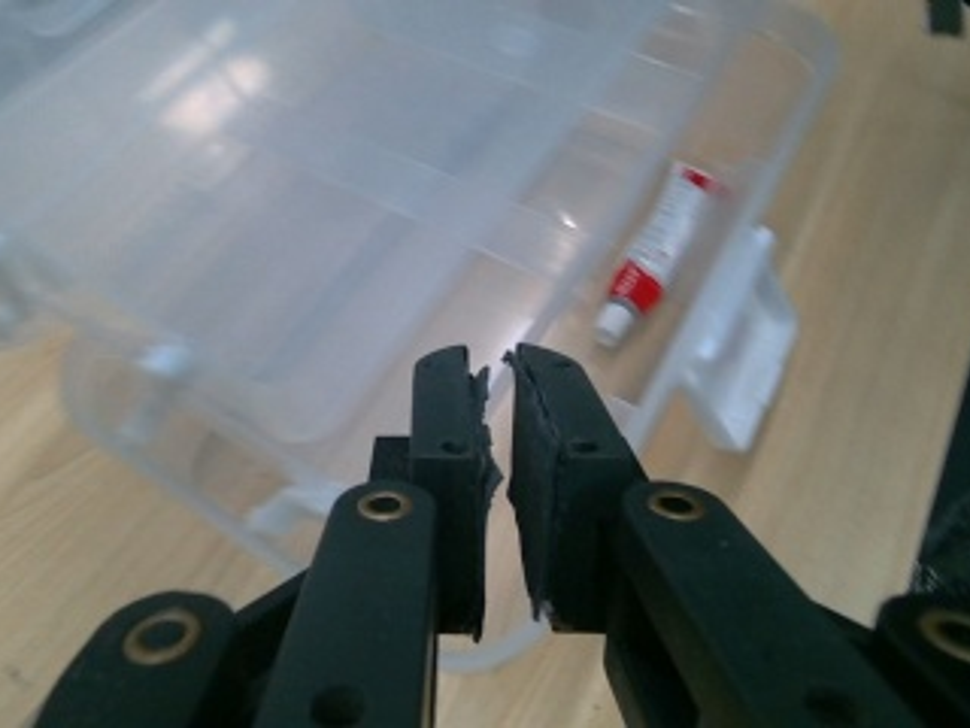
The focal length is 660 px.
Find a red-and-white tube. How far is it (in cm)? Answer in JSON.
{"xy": [662, 241], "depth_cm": 33.9}
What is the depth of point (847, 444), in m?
0.298
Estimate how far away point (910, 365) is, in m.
0.313
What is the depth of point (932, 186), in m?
0.364
